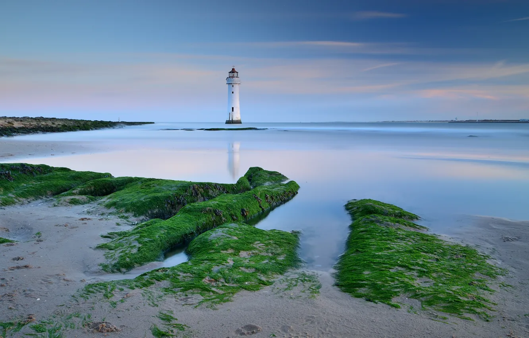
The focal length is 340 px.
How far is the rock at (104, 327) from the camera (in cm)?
362.5
